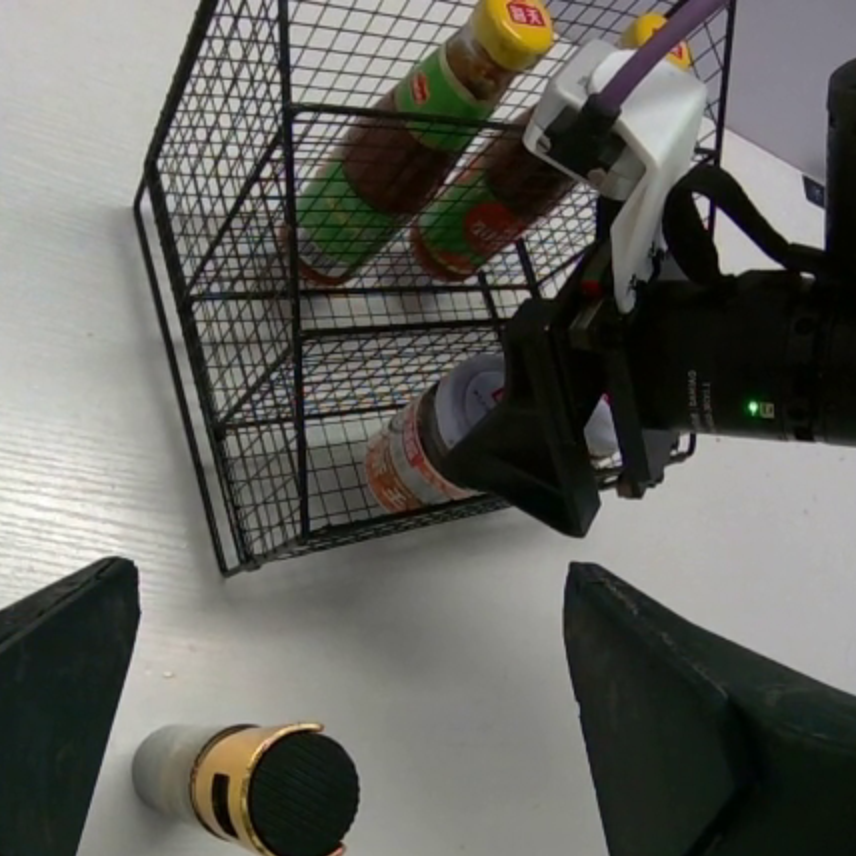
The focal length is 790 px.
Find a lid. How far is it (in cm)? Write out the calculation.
Location: (521, 35)
Endpoints: (475, 35), (553, 35)
Size in the image = 553 − 475 = 78 px
Real size ≈ 3.2 cm
Distance from the camera = focal length × real size / size in the image = 790 × 3.2 / 78 = 32.4 cm
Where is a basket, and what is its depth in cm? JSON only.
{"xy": [295, 369], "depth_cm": 30.6}
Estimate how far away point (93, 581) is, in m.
0.13
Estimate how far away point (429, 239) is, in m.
0.47
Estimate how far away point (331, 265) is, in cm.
42.9
